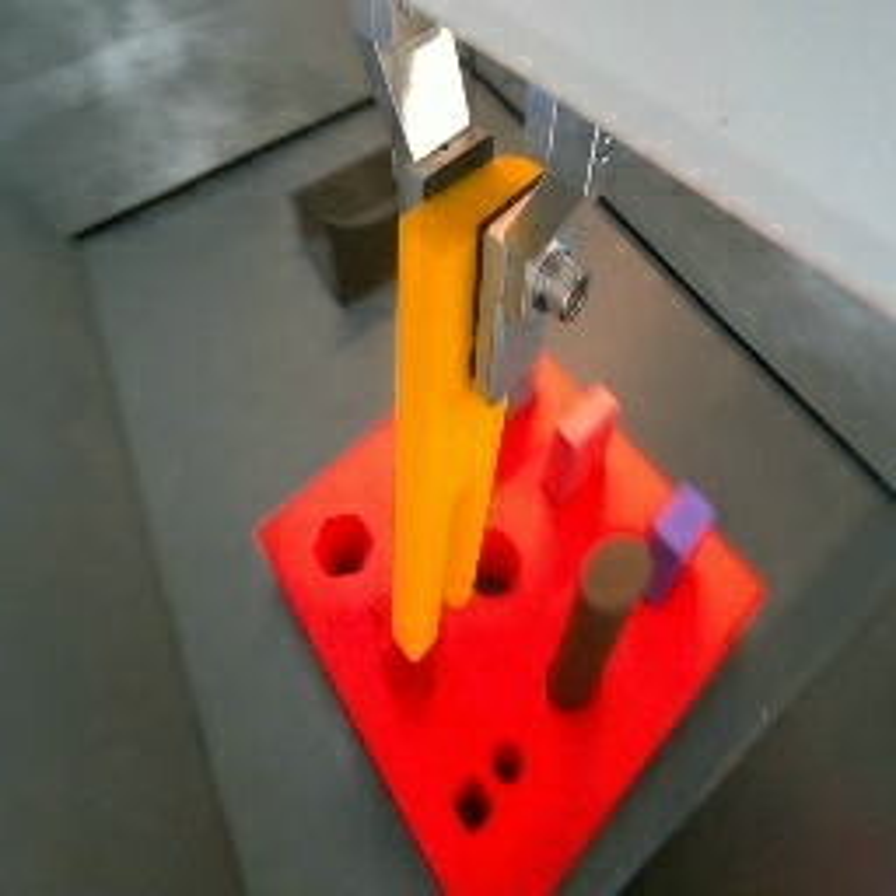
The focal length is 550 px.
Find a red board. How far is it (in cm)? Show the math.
Pixel: (498, 789)
Edge pixels: (366, 743), (662, 481)
Size in the image = sqrt((662 - 366)^2 + (743 - 481)^2) = 395 px
Actual size ≈ 22.7 cm
Distance = focal length * actual size / size in the image = 550 * 22.7 / 395 = 31.6 cm
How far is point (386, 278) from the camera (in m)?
0.533
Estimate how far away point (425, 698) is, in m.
0.309
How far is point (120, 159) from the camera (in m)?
0.577
